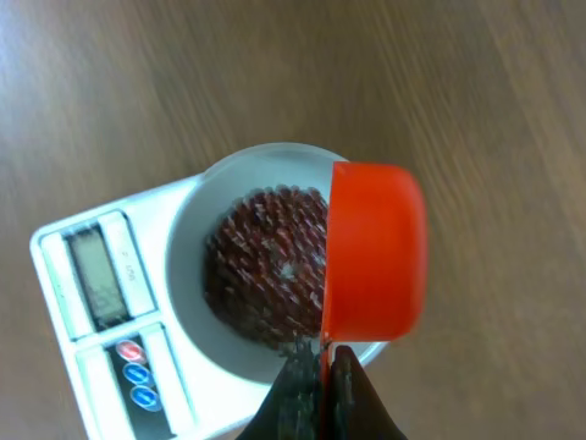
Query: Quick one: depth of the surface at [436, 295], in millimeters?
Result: Approximately 287mm.
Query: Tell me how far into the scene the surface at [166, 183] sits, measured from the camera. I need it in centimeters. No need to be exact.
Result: 28cm from the camera.
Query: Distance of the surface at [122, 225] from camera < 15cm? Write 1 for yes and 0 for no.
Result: 0
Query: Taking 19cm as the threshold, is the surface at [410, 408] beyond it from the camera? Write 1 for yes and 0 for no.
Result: 1
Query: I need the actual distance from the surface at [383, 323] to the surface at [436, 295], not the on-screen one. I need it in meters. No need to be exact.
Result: About 0.21m.
